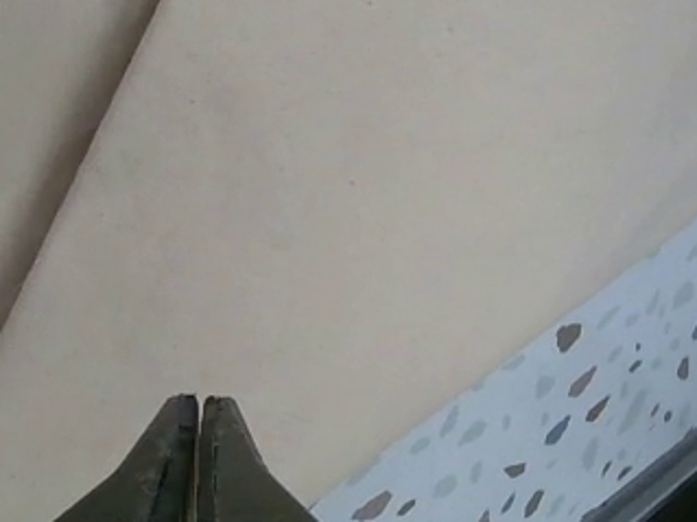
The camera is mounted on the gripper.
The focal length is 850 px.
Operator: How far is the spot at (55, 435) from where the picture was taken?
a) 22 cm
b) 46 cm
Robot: a
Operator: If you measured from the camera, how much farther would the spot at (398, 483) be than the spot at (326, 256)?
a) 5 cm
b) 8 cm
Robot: b
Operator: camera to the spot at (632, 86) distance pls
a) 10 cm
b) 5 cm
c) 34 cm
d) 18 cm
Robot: c
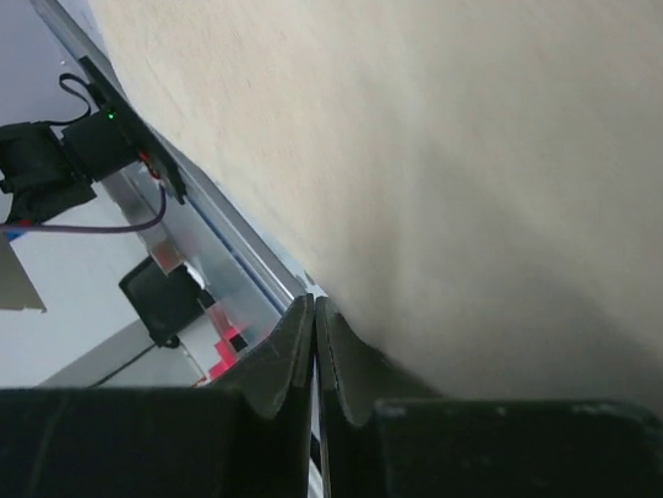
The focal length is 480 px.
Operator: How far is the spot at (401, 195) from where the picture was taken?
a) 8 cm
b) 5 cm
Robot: a
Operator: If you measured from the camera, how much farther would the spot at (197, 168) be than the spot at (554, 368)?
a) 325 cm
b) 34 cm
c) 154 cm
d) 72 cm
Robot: b
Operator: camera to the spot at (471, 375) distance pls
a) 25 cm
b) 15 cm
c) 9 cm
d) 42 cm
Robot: c
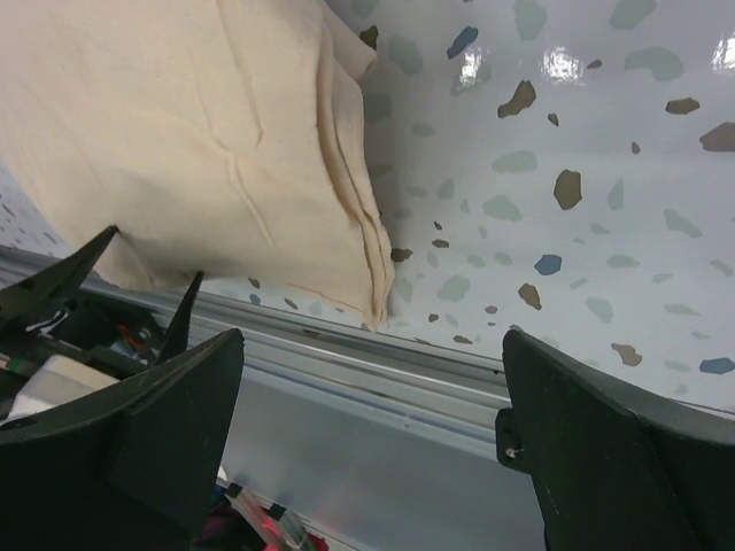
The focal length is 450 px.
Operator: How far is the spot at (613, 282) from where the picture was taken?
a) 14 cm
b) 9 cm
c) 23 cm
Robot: c
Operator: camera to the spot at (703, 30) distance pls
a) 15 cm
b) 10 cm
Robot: a
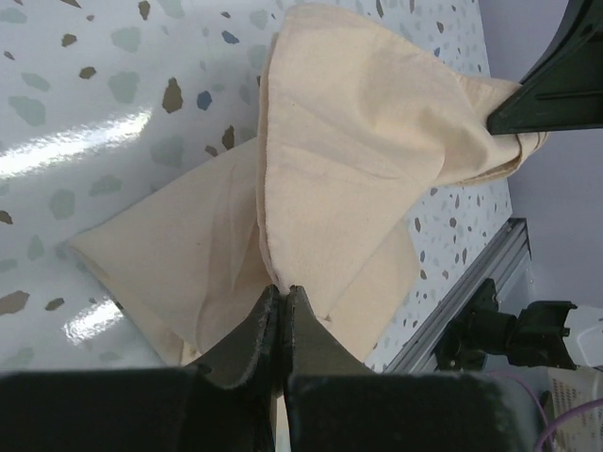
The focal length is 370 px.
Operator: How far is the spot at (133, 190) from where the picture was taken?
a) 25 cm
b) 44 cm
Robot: a
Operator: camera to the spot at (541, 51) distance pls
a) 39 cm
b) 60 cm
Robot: b
